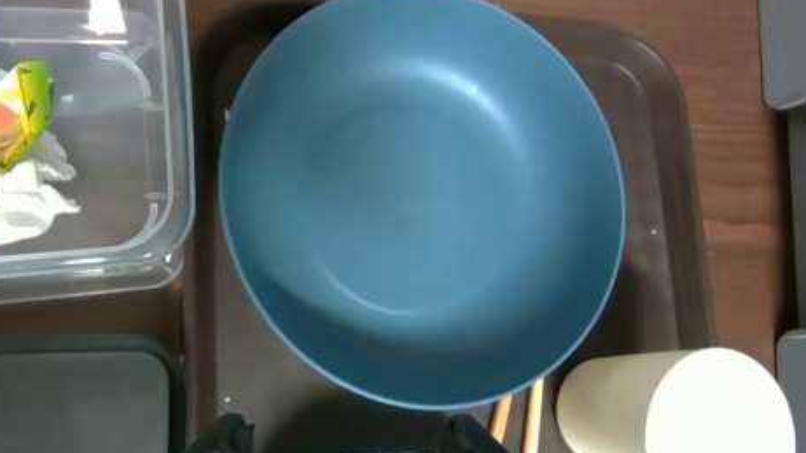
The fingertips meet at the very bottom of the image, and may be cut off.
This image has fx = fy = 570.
Find the depth of the tray at column 322, row 424. In inches, please.
Answer:
Seen from the camera, the tray at column 322, row 424 lies at a depth of 11.2 inches.
how much left or right till im lined up with the tray at column 322, row 424
In inches, please.
Answer:
I need to move sideways to line up with the tray at column 322, row 424, and the move is 0.4 inches to the left.
